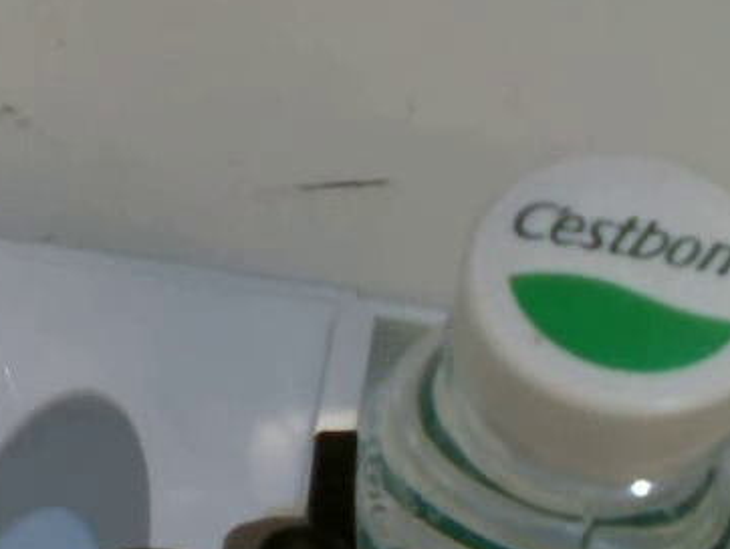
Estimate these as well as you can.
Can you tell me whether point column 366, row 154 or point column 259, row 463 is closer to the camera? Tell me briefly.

That's point column 259, row 463.

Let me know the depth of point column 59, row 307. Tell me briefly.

Somewhere near 0.249 m.

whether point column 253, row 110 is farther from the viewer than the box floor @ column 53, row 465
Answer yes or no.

Yes.

